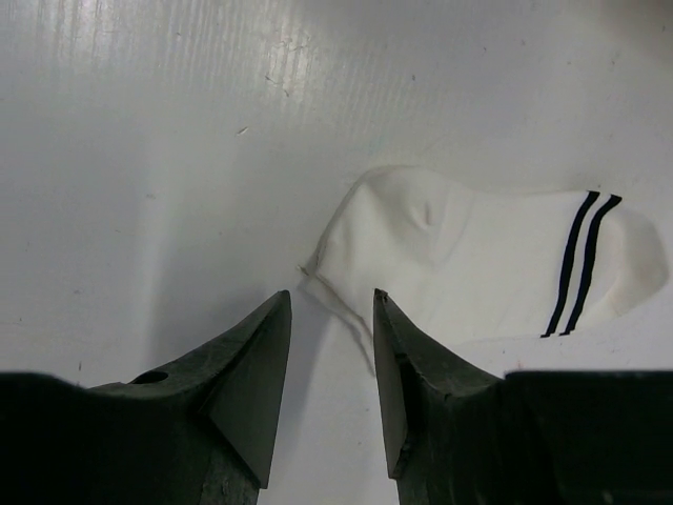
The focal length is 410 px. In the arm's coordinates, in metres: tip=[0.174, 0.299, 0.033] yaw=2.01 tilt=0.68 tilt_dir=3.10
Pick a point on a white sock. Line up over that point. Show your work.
White sock: at (477, 265)
Spot straight below the gripper: (311, 278)
Error right in the picture ≈ 0.085 m
Error up in the picture ≈ -0.005 m (measured in the arm's xy plane; from this camera angle, the point appears above the landing spot)
Picture right, in the arm's axes = (cos(yaw), sin(yaw)) = (cos(2.01), sin(2.01)) = (-0.425, 0.905)
Picture up, in the arm's axes = (-sin(yaw), cos(yaw)) = (-0.905, -0.425)
Move = error right · picture right + error up · picture up = 0.085 · (-0.425, 0.905) + (-0.005) · (-0.905, -0.425) = (-0.032, 0.079) m
New position = tip + move = (0.174, 0.299) + (-0.032, 0.079) = (0.142, 0.378) m
Distance to move = √((-0.032)² + 0.079²) = 0.085 m
Lined up before moving (within 0.02 m)? 0.085 ≥ 0.02, so no
